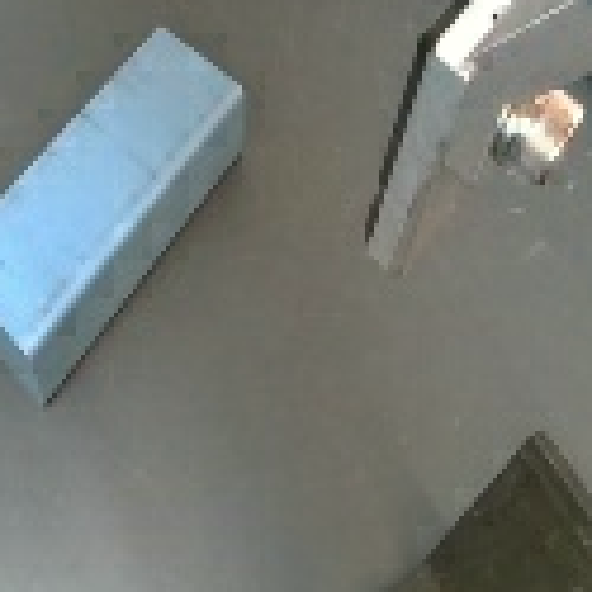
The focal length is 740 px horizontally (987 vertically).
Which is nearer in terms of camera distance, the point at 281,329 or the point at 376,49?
the point at 281,329

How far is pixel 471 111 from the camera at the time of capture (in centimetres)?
11.5

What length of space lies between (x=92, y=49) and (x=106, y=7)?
0.019m

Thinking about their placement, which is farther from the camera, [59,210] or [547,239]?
[547,239]

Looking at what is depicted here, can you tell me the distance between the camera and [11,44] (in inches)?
11.20

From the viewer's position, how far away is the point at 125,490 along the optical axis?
8.55 inches

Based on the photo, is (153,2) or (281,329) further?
(153,2)

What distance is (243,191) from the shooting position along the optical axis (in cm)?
26.5

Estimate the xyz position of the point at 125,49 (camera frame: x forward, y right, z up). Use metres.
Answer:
(0.289, -0.069, 0.075)

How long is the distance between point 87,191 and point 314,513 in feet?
0.327

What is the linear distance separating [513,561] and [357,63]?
0.155m

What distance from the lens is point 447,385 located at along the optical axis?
9.51 inches

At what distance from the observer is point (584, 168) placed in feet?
0.929

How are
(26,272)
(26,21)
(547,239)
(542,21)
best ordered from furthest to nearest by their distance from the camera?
(26,21), (547,239), (26,272), (542,21)

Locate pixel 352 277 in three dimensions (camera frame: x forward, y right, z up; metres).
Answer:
(0.255, 0.018, 0.005)

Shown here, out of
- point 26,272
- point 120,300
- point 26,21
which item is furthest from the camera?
point 26,21

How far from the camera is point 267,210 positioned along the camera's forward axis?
0.262 meters

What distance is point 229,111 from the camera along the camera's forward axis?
9.77 inches

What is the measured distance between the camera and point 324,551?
0.711ft

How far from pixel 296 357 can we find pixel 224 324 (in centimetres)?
2.4

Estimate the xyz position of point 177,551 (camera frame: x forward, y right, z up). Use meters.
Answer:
(0.212, -0.034, -0.054)

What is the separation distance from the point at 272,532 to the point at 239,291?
6.1 centimetres

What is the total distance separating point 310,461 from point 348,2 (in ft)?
0.506
